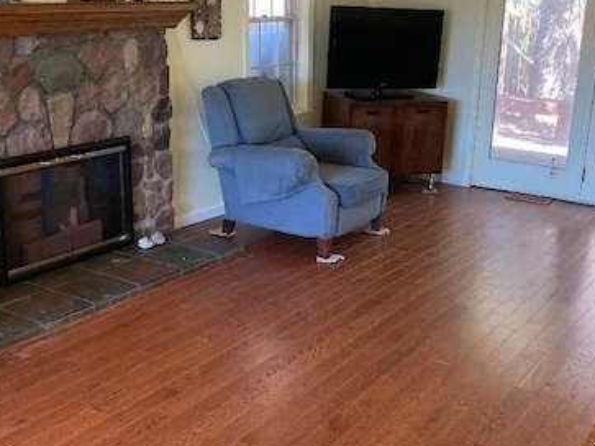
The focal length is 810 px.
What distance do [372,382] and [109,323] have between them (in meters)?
1.34

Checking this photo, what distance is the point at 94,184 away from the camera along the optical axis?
4641 mm

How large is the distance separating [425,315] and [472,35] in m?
3.34

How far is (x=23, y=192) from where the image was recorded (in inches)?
167

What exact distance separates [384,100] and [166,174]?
2.11 m

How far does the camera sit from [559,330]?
12.8 feet

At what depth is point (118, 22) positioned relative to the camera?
4.45 m

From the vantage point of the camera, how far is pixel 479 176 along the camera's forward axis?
6.89 metres

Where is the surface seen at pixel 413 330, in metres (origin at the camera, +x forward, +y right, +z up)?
(3.91, 0.57, -0.52)

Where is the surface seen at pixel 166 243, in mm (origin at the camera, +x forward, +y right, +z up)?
(4980, -784, -127)

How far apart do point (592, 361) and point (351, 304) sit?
49.6 inches

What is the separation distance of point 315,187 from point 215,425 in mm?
2017

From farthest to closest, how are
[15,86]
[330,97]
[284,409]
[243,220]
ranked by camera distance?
[330,97] → [243,220] → [15,86] → [284,409]

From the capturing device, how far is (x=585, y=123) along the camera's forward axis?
6268 mm

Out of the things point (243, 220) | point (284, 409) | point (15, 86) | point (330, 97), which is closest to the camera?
point (284, 409)

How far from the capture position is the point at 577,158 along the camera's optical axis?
6369 mm

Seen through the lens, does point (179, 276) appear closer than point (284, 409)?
No

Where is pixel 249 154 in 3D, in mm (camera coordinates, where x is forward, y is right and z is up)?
(4836, -273, 396)

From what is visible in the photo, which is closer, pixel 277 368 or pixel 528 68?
pixel 277 368

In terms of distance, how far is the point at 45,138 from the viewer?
431 cm

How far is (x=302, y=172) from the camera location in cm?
468

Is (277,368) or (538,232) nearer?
(277,368)

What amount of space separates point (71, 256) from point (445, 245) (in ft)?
7.57
